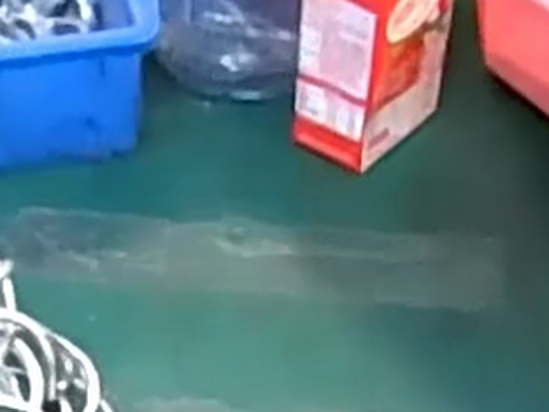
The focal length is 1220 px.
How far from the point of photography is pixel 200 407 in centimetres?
46.0

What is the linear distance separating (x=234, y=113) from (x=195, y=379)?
175 mm

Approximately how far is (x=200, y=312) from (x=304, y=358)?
4.6 centimetres

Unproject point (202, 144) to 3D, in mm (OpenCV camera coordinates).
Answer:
(-34, -29, 580)

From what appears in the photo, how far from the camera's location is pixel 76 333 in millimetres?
480

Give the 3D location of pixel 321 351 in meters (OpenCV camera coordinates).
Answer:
(0.019, 0.059, 0.490)

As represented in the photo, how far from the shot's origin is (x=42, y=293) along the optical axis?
49.6 cm

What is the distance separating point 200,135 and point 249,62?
50 mm

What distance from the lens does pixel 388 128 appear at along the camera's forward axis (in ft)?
1.887

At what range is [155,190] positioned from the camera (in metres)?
0.555

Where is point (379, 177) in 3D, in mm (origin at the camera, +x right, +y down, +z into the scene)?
(48, -12, 565)

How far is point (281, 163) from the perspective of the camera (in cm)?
56.9

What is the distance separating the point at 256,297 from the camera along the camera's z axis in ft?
1.659

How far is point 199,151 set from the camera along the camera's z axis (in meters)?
0.577

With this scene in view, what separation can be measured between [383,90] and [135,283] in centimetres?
14.8

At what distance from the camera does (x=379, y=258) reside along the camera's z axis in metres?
0.531

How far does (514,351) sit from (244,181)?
0.472 ft

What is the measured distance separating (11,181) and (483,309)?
21.6 cm
